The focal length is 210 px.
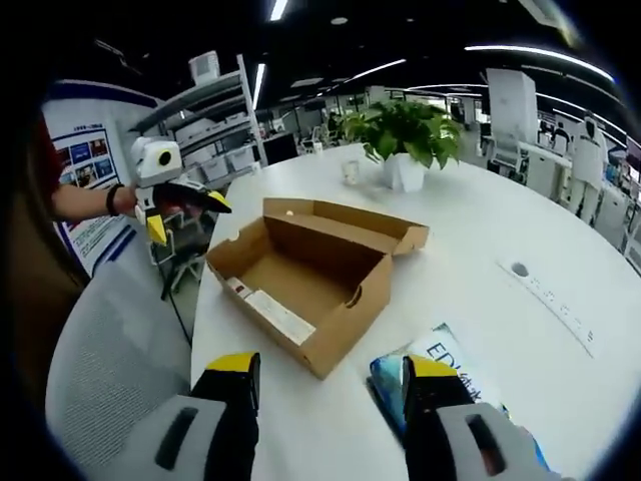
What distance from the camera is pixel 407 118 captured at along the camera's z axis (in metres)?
0.46

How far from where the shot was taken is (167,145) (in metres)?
0.21

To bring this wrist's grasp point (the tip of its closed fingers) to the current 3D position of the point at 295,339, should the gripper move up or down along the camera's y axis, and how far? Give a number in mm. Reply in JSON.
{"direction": "down", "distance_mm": 30}

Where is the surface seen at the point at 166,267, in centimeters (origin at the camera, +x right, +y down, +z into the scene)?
(-180.4, 9.2, 180.8)

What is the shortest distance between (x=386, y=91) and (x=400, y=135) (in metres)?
6.33

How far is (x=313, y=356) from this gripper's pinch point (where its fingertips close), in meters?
0.08

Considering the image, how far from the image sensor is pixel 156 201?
9.75 inches

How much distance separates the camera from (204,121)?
8.530 feet

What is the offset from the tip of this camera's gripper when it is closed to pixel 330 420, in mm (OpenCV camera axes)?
(-13, 124, 57)

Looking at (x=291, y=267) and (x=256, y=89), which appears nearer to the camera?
(x=291, y=267)

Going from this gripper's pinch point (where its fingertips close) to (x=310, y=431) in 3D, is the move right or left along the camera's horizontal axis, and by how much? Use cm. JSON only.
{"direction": "left", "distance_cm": 3.4}

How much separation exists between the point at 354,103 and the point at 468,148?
3482 mm

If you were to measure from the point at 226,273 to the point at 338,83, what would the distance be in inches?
254.35

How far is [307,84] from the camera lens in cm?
430.2

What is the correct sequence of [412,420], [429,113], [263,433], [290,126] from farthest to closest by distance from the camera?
[290,126], [429,113], [263,433], [412,420]

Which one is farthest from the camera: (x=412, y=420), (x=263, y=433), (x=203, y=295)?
(x=203, y=295)

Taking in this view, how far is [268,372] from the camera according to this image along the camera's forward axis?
24.4 cm

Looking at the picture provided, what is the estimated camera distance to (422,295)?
0.30 meters

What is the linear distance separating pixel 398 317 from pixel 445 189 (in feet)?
1.74

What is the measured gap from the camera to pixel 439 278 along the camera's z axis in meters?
0.32

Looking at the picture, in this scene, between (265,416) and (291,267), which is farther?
(291,267)

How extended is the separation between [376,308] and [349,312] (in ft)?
0.23

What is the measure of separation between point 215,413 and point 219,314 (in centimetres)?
33.8

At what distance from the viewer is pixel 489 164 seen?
238.5 cm

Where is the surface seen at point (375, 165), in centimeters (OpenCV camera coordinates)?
(20.9, -44.5, 93.3)

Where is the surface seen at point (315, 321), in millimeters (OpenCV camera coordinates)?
(-22, 91, 299)

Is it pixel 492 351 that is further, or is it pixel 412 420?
pixel 492 351
